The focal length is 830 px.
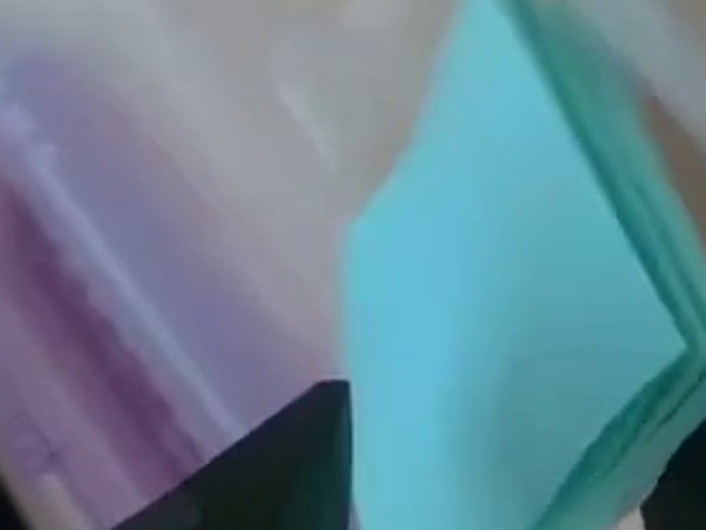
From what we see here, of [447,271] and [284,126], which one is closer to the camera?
[447,271]

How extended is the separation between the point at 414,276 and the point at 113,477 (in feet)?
0.70

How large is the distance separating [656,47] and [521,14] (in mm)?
32

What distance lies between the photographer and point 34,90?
0.687ft

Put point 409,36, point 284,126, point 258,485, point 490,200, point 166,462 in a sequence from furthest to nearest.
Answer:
point 166,462
point 284,126
point 409,36
point 490,200
point 258,485

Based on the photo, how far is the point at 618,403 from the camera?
0.08m

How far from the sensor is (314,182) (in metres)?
0.19

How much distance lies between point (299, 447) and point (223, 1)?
13.5 centimetres

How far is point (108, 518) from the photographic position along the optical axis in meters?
0.29

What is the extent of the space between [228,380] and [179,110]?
0.238ft

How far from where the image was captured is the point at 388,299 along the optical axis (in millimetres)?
128

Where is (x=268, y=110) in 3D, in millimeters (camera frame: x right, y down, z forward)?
(-19, -35, 191)

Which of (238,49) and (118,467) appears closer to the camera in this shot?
(238,49)

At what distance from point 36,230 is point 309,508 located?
236mm

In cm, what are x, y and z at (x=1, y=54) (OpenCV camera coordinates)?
(-8.6, -5.1, 21.0)

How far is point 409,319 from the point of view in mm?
122

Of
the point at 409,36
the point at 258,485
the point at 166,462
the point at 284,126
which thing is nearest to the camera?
the point at 258,485

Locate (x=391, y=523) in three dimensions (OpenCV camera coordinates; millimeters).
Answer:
(6, 37, 117)

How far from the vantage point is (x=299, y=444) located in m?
0.09

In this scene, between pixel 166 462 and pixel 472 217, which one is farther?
pixel 166 462

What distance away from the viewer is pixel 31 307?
309 millimetres

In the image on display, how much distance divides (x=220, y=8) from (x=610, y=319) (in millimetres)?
138

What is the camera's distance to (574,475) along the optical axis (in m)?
0.09
